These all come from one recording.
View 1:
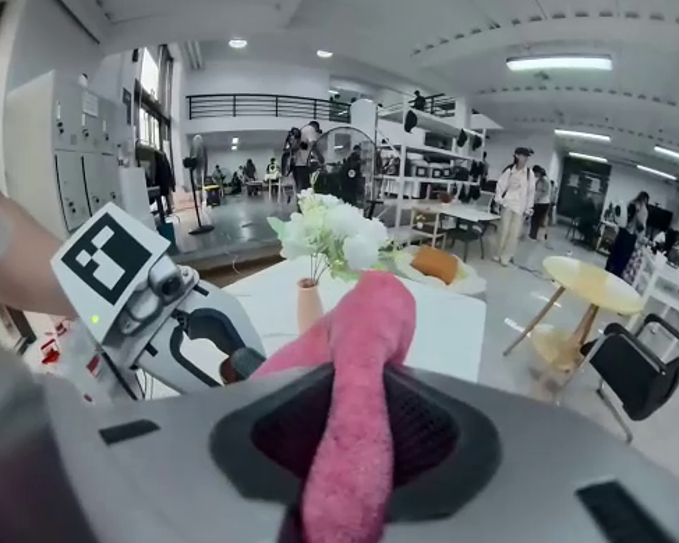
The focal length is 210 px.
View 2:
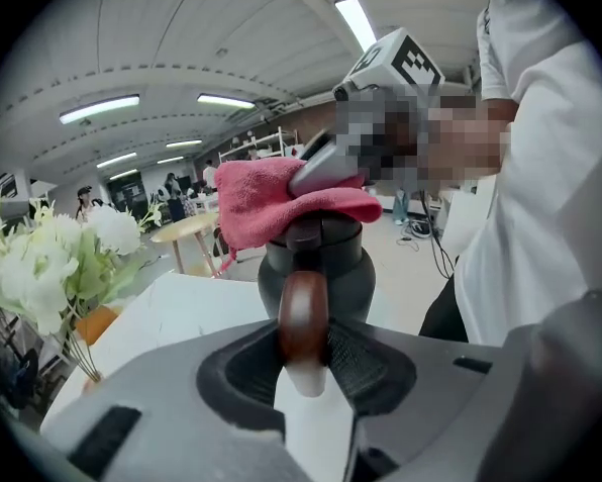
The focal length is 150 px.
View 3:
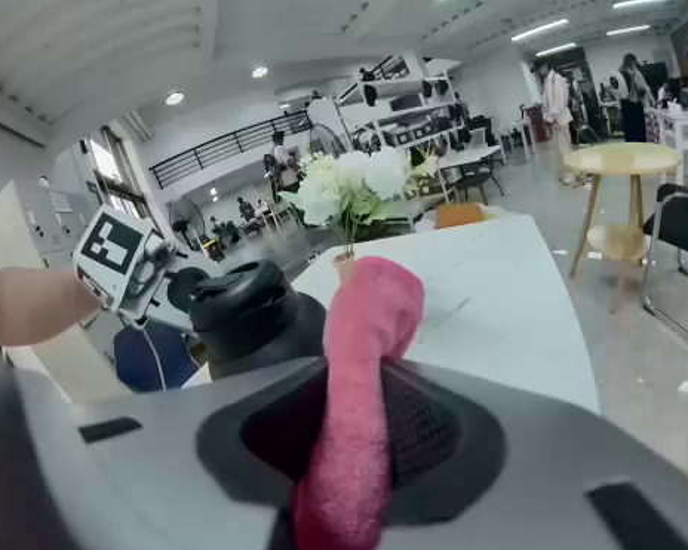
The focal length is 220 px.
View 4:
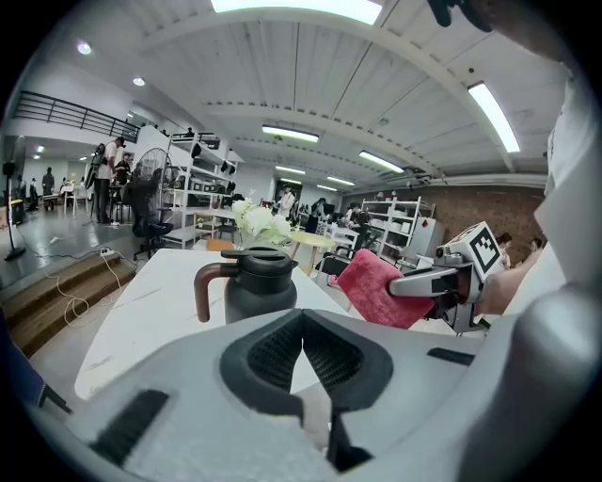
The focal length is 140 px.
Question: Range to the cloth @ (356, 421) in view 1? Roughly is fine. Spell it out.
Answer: eight centimetres

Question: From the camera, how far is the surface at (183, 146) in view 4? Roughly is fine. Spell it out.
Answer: one hundred eighty-three centimetres

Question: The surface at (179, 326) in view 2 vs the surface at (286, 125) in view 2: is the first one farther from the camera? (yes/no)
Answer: no

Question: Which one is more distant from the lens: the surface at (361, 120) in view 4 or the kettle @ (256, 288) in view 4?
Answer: the surface at (361, 120) in view 4

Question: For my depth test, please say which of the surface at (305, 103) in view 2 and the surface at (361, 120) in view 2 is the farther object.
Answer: the surface at (305, 103) in view 2

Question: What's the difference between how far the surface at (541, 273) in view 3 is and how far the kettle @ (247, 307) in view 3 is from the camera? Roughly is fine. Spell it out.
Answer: fourteen centimetres

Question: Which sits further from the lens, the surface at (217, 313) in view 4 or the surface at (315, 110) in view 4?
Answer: the surface at (315, 110) in view 4

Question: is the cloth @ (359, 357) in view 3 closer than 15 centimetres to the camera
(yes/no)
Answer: yes

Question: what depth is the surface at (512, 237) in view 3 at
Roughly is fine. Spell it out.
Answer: forty-three centimetres

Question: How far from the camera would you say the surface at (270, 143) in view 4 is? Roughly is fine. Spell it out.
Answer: four hundred centimetres

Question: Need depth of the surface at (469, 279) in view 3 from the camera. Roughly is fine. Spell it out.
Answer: thirty-nine centimetres

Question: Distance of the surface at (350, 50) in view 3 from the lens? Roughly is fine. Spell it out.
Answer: two hundred thirty-six centimetres

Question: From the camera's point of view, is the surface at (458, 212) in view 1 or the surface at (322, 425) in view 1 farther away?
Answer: the surface at (458, 212) in view 1

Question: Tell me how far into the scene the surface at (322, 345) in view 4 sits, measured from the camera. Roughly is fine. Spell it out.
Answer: eight centimetres

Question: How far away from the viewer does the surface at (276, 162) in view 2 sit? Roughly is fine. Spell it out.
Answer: thirteen centimetres

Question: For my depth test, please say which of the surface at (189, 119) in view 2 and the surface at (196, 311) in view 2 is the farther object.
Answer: the surface at (189, 119) in view 2

